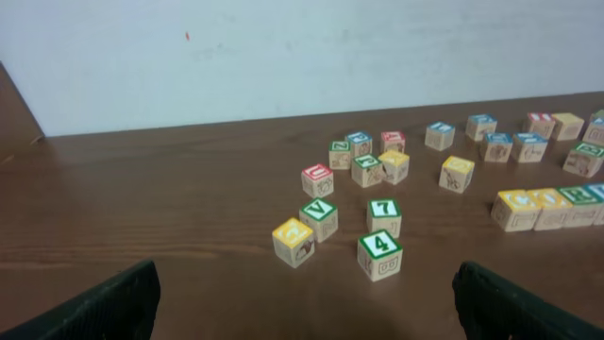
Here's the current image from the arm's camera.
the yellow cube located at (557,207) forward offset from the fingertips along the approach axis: 0.181 m.
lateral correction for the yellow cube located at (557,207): Right.
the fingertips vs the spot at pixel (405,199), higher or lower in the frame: Lower.
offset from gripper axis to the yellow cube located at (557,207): Right by 0.249 m, then down by 0.091 m.
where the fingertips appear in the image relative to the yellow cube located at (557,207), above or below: Below.
